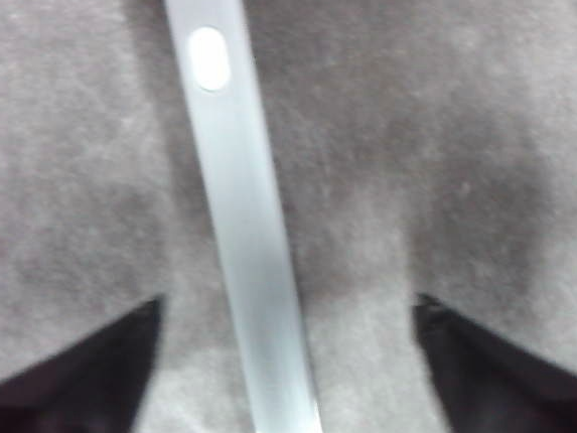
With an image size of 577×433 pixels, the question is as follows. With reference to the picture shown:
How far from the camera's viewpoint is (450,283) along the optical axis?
0.143 meters

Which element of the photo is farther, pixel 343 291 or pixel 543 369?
pixel 343 291

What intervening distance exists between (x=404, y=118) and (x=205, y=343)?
0.309ft

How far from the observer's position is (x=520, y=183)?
14.3cm

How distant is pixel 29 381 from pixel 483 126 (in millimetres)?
136

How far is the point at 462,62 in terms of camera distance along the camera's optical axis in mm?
142

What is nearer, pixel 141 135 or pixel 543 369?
pixel 543 369

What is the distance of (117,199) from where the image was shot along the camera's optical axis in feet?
0.471

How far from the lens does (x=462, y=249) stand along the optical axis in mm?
143

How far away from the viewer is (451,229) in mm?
143

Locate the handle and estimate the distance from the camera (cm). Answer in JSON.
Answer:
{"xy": [247, 239], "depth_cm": 12.7}

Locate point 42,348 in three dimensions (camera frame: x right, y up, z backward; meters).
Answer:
(-0.077, -0.042, -0.145)

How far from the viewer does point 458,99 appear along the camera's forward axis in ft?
0.466

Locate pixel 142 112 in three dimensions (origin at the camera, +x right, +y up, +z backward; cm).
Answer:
(-4.5, 3.2, -14.3)

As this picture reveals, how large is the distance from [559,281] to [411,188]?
0.179 ft

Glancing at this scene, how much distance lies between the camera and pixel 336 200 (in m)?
0.143

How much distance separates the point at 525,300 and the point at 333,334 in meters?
0.061

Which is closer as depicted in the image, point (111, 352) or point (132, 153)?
point (111, 352)
